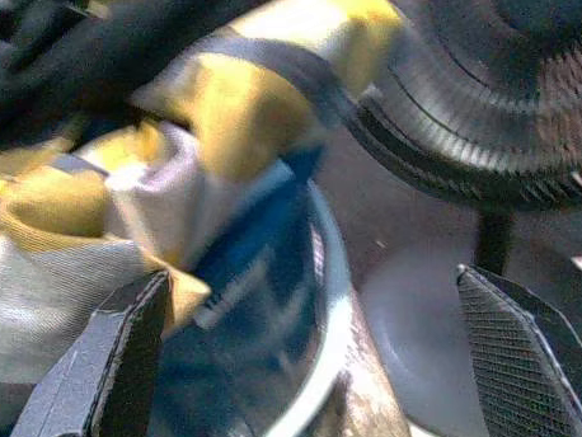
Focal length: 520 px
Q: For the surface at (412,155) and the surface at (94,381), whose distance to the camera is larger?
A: the surface at (412,155)
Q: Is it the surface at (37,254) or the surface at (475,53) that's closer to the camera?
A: the surface at (37,254)
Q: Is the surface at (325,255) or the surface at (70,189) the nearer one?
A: the surface at (70,189)
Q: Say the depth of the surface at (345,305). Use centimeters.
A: 31.6 centimetres
